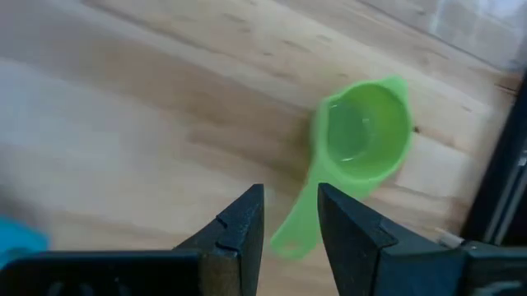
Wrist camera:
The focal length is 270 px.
The off-center distance of the green cup @ <366, 136> from the gripper centerline is 6.2 centimeters right.
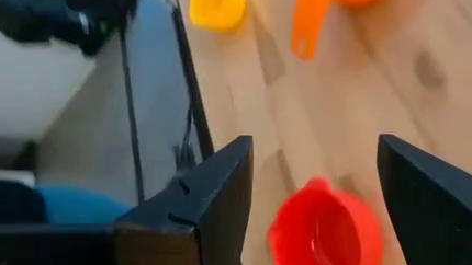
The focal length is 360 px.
The off-center distance of the red cup @ <325, 235> from the gripper centerline is 2.2 centimeters right.
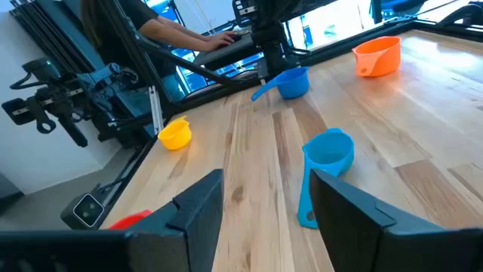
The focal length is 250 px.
The off-center distance of the teal cup @ <327, 154> from the gripper centerline is 9.7 centimeters right.
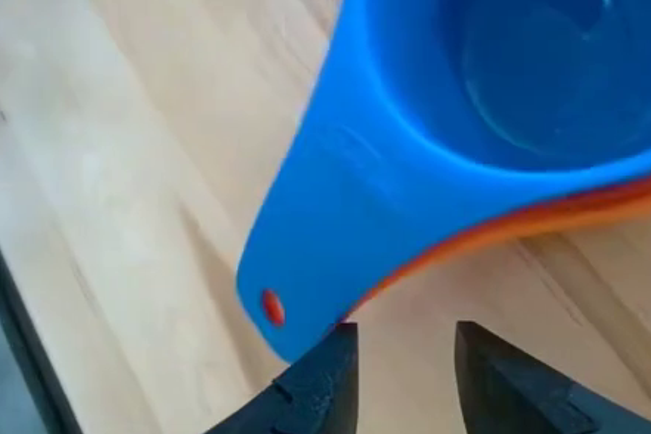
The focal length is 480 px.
The off-center distance of the blue cup @ <549, 81> from the gripper centerline is 3.7 centimeters right.
